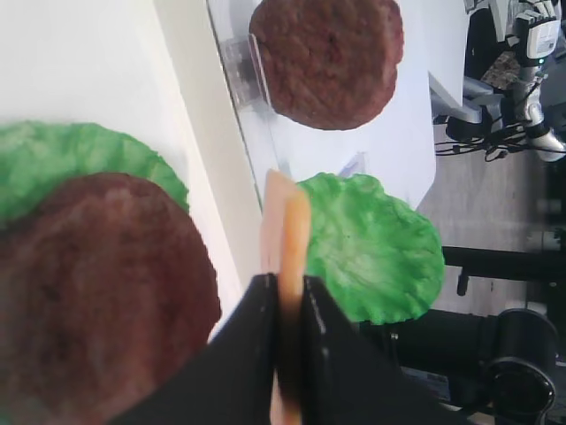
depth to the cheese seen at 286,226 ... 0.110 metres
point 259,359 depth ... 0.078 metres
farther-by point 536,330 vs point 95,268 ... 0.303 metres
